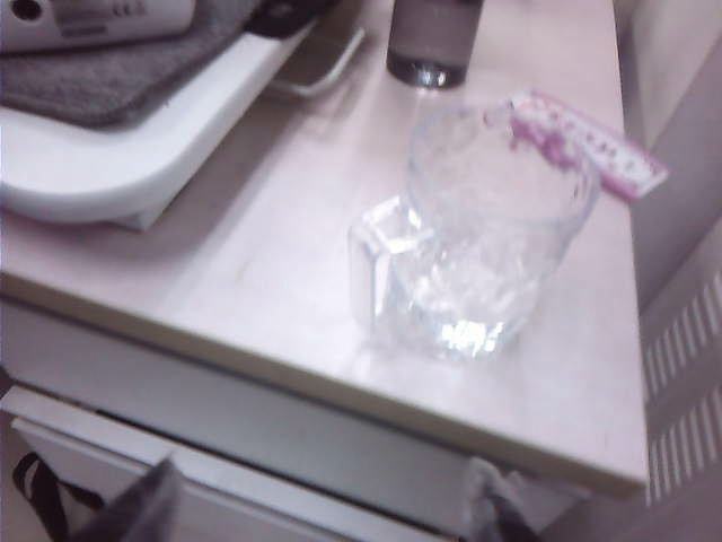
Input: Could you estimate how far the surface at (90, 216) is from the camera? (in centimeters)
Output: 23.4 cm
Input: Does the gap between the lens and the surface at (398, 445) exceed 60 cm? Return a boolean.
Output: false
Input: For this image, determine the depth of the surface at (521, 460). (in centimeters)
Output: 24.8 cm
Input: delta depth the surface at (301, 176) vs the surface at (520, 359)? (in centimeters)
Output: 7.6 cm
